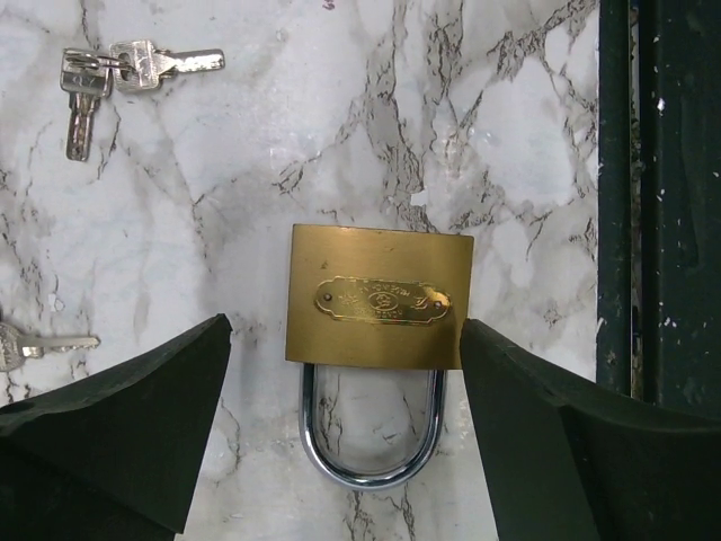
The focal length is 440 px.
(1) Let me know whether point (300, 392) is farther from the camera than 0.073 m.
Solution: Yes
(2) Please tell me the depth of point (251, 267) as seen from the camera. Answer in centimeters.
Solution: 17.2 cm
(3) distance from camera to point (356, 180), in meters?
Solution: 0.172 m
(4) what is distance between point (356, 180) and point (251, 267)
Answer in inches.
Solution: 2.1 in
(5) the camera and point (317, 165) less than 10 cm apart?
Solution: No
